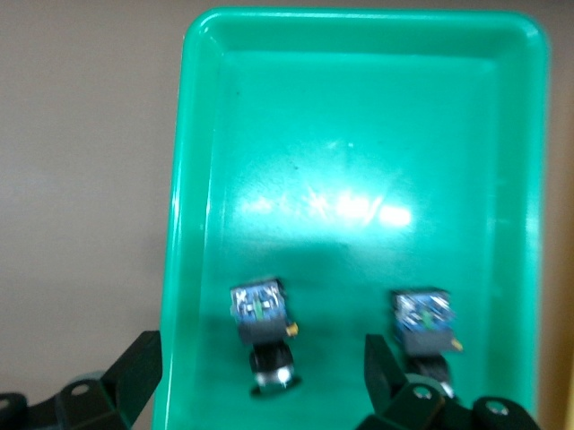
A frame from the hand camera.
Within 5 cm, is the end effector aimed at the button near <265, 327>? Write 1 for yes and 0 for no.
Answer:
1
How much further along its pointing direction must the tool tip go to reach the level of the button near <265, 327>?
Answer:
6.2 cm
